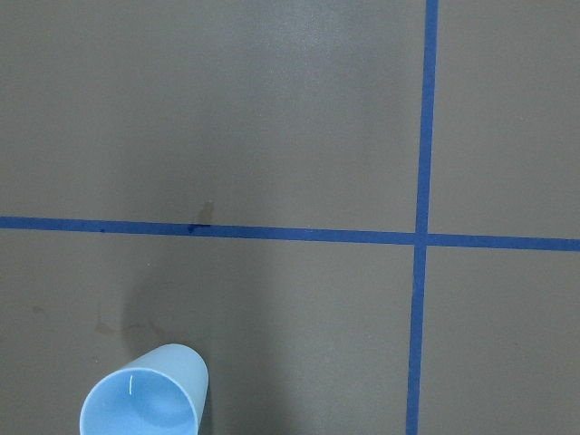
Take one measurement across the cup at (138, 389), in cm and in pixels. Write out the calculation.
Actual size ≈ 8.0 cm
Endpoints: (91, 389), (206, 389)
Apparent size = 206 − 91 = 115 px
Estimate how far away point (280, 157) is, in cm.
34.4
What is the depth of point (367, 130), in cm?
34.2
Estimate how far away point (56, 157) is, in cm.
34.8
